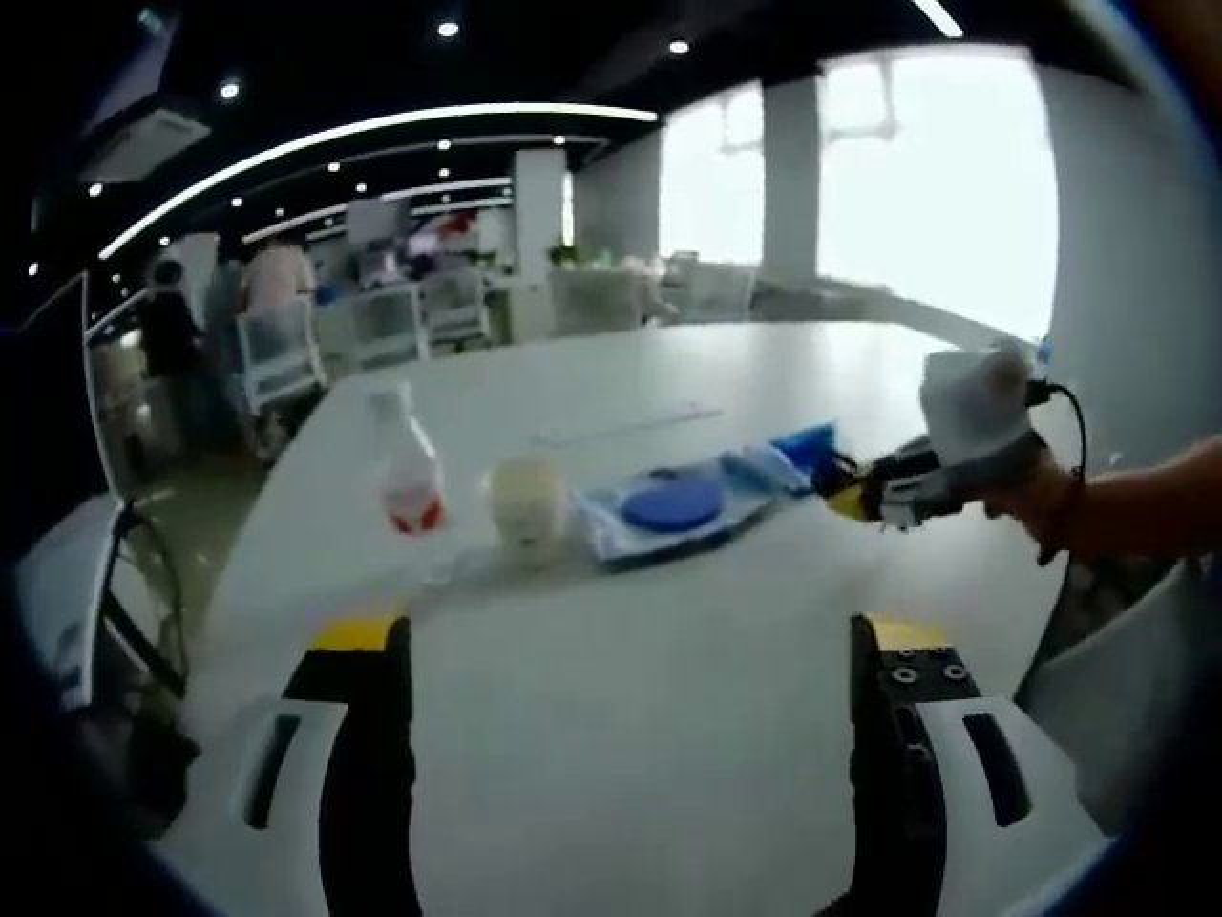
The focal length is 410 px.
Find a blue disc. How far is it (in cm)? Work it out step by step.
Position in the image: (673, 503)
Edge pixels: (625, 502), (722, 502)
Size in the image = 722 − 625 = 97 px
Physical size ≈ 10.0 cm
Distance = focal length × physical size ÷ size in the image = 410 × 10.0 ÷ 97 = 42.3 cm
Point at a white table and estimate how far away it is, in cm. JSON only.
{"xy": [631, 765], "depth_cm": 18.7}
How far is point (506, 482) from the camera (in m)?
0.34
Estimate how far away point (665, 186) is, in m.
3.83
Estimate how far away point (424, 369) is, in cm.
88.3
